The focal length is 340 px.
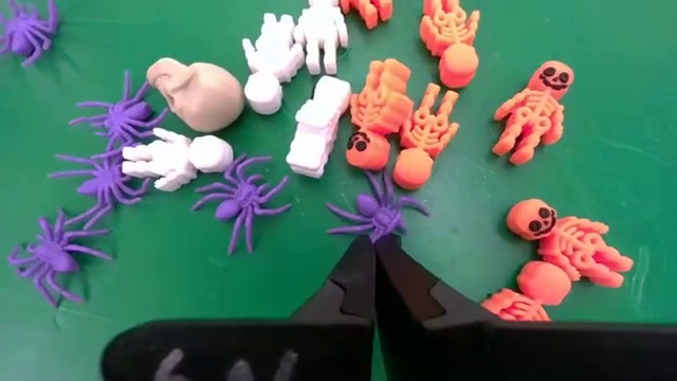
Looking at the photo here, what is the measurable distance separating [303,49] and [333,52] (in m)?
0.012

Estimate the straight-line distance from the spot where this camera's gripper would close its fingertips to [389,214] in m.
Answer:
0.013

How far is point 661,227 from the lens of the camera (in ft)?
0.352

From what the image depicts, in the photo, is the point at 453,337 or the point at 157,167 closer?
the point at 453,337

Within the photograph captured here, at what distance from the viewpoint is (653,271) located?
0.345 ft

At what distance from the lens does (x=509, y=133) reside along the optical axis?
4.29 inches

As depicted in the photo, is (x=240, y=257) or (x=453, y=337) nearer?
(x=453, y=337)

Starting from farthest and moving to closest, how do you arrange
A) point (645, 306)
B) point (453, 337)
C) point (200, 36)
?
1. point (200, 36)
2. point (645, 306)
3. point (453, 337)

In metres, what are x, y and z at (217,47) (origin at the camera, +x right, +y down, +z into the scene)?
(-0.046, -0.055, 0.130)

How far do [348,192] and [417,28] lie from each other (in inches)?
2.62

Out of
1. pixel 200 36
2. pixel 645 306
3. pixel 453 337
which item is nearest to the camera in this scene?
pixel 453 337

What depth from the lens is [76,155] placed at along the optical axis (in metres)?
0.123

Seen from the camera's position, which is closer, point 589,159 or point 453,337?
point 453,337

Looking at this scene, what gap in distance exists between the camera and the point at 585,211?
0.110 m

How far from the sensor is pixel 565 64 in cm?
11.8

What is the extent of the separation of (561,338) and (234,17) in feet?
0.466

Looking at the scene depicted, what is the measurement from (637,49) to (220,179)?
0.494 ft

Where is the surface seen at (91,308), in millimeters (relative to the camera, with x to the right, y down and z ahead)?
(-82, 39, 113)

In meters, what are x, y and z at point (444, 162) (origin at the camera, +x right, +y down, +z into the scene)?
(0.035, -0.010, 0.116)

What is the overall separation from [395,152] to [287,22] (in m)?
0.060

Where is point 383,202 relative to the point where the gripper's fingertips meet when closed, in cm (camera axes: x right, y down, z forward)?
(0.4, -1.5, 0.5)

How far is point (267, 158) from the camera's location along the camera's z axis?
0.119 m

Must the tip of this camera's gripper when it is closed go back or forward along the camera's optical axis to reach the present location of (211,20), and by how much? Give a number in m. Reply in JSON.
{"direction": "forward", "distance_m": 0.023}

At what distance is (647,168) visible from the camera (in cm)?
11.1

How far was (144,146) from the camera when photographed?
0.117 m

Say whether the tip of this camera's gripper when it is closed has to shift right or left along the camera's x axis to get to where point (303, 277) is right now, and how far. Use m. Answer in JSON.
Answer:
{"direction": "left", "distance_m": 0.022}

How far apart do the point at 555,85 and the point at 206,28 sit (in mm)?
126
